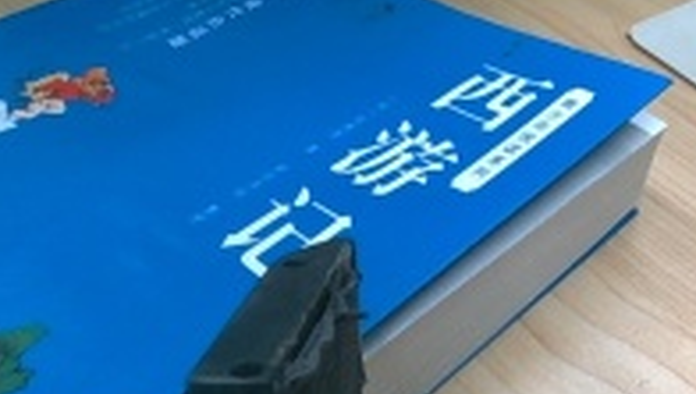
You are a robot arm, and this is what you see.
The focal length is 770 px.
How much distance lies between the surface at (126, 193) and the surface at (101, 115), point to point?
Approximately 3.2 cm.
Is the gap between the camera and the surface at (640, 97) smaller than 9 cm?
no
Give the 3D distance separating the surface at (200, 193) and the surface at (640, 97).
I get 10.8 cm.
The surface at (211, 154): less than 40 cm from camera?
yes
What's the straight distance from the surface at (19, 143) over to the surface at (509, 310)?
Just about 12.8 cm.
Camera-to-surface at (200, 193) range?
I'd estimate 18.8 cm.
